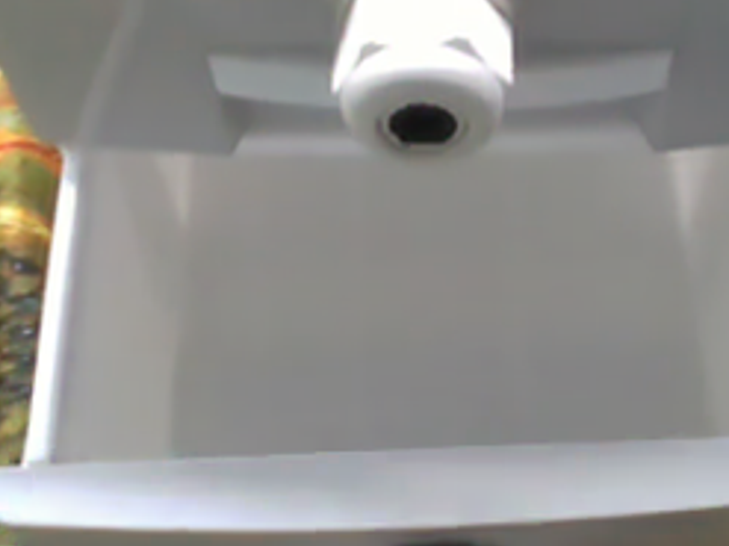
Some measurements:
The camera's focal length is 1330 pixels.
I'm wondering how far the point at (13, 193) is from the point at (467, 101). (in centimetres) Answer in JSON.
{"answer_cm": 20.6}
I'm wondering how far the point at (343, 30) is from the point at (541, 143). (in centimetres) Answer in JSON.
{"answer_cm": 7.4}
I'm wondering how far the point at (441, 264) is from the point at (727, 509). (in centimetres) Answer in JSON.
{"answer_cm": 17.6}
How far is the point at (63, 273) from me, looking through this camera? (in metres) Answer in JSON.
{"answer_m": 0.286}
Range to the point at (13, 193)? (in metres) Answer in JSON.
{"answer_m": 0.377}
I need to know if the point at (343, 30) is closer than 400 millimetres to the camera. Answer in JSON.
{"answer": true}
